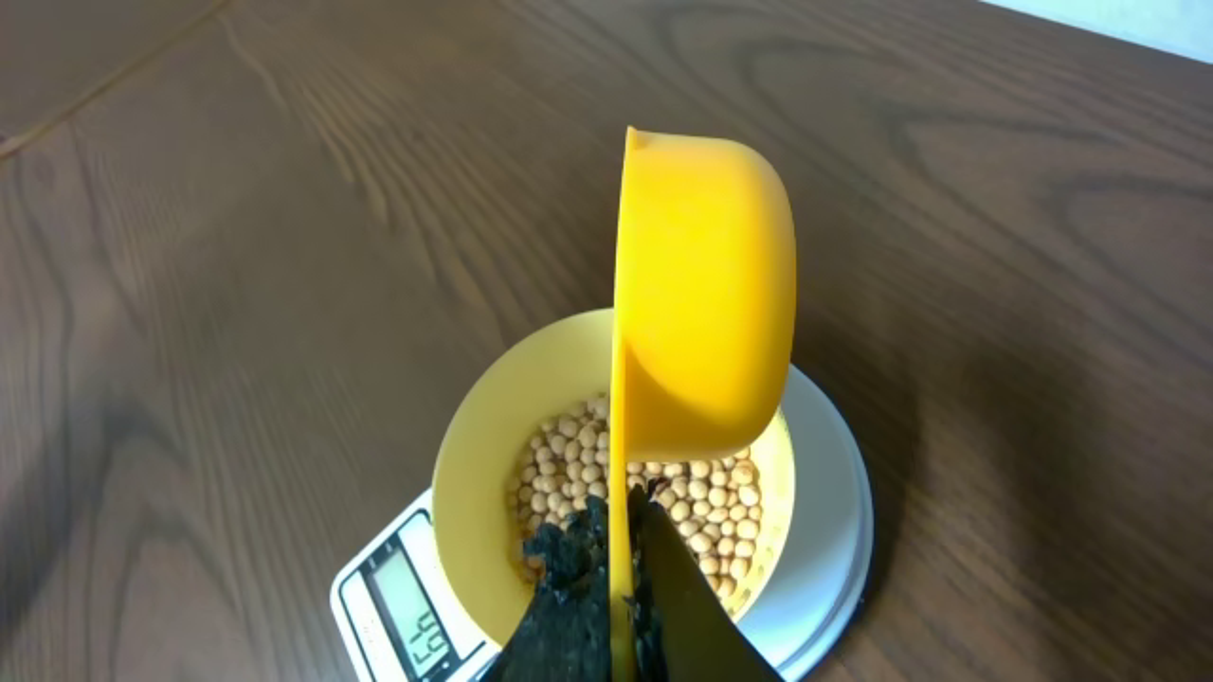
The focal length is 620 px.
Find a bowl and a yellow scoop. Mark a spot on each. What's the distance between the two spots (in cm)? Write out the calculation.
Bowl: at (550, 372), depth ≈ 23.8 cm
Yellow scoop: at (706, 258), depth ≈ 10.1 cm
Offset in the image plane ≈ 4.5 cm
Depth offset = 23.8 - 10.1 = 13.7 cm
Straight-line distance = √(offset in the image plane² + depth offset²) = √(4.5² + 13.7²) = 14.4 cm
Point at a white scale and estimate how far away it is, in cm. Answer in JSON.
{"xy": [414, 641], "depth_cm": 25.3}
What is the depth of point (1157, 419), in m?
0.23
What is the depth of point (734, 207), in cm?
10.4
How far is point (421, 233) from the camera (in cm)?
40.4
